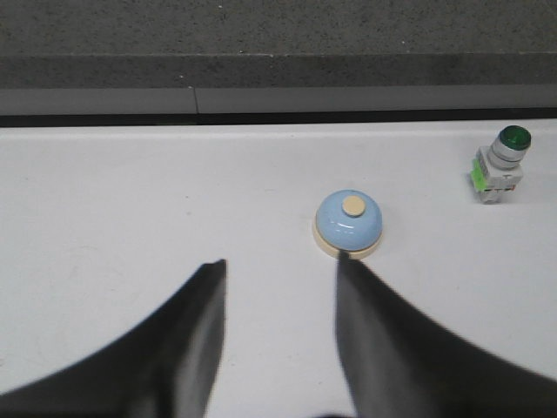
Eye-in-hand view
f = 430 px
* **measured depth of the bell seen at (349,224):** 36.6 cm
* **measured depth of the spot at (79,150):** 45.2 cm
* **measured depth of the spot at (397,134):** 47.4 cm
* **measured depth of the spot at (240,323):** 34.7 cm
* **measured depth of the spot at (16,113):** 46.7 cm
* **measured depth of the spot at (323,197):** 42.5 cm
